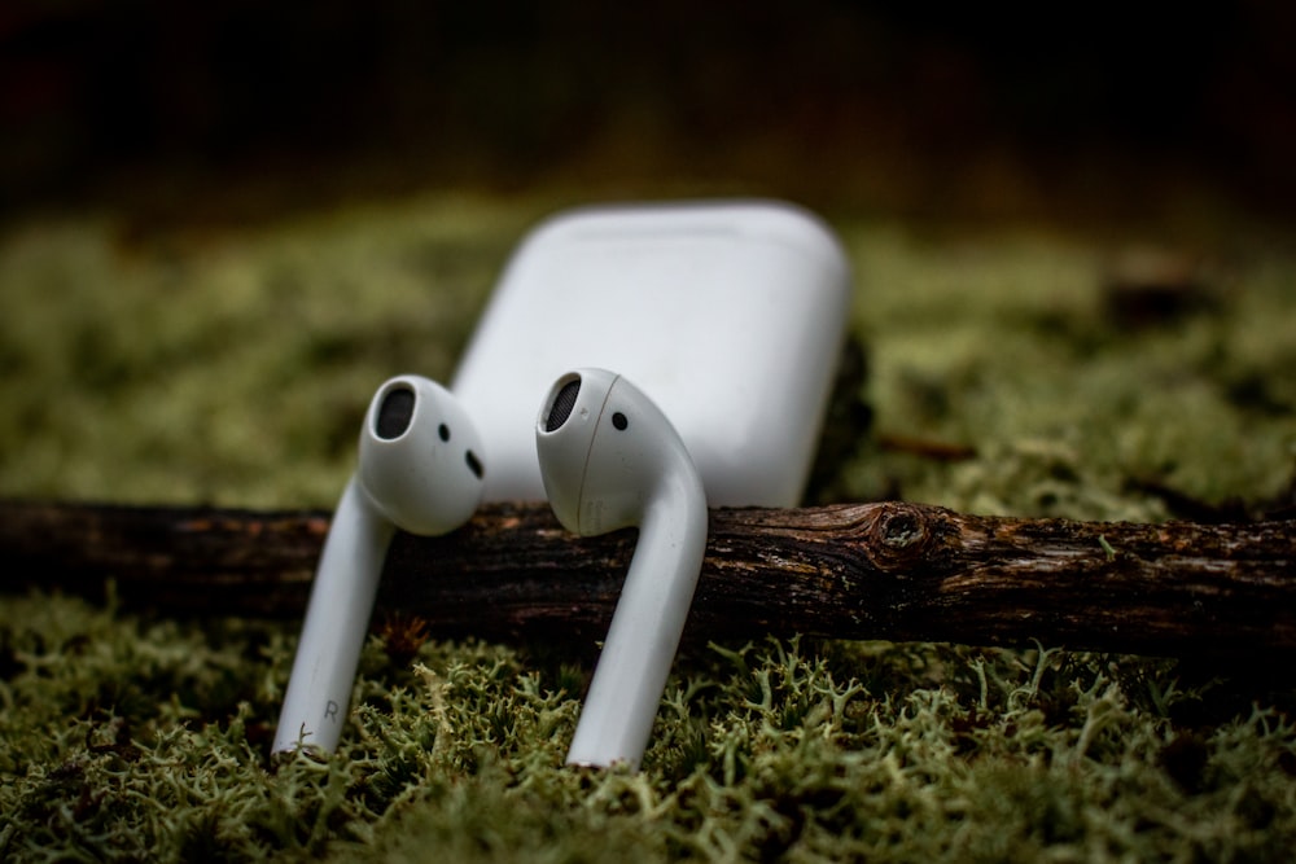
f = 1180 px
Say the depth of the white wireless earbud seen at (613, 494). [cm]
Roughly 11.7 centimeters.

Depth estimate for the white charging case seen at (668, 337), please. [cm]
14.0 centimeters, roughly.

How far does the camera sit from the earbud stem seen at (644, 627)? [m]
Looks like 0.112 meters.

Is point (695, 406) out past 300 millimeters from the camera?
No.

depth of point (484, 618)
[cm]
About 12.8 centimeters from the camera.

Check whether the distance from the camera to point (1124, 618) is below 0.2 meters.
Yes.

